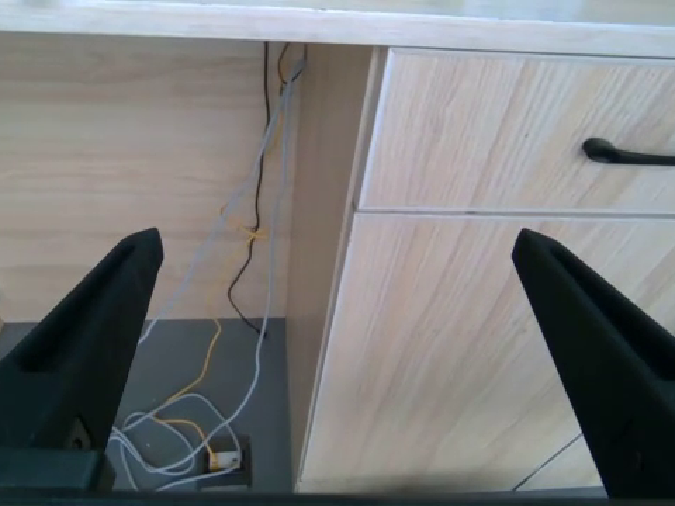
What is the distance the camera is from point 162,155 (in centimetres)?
81.7

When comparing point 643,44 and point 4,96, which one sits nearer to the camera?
point 643,44

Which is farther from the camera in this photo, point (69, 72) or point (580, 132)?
point (69, 72)

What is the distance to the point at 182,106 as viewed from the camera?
0.75m

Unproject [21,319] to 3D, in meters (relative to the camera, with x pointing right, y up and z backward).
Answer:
(-0.794, -0.169, -1.116)

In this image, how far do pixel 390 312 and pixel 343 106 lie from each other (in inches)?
8.62

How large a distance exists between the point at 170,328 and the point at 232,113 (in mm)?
610

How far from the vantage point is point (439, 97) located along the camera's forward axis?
1.021ft

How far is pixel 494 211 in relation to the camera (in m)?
0.40

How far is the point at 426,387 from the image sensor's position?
1.998 feet

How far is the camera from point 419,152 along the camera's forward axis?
34.4 centimetres

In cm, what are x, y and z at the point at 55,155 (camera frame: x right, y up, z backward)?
(-49.7, 17.2, -79.3)

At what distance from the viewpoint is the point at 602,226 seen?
1.422ft

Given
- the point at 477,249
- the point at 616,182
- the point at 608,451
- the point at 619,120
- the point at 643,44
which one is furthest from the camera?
the point at 477,249

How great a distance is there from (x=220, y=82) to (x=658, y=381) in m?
0.75

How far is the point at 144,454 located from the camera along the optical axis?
3.160 feet

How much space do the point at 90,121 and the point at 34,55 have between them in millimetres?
121

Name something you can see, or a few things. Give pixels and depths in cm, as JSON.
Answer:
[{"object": "drawers", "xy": [561, 141], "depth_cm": 35.1}]
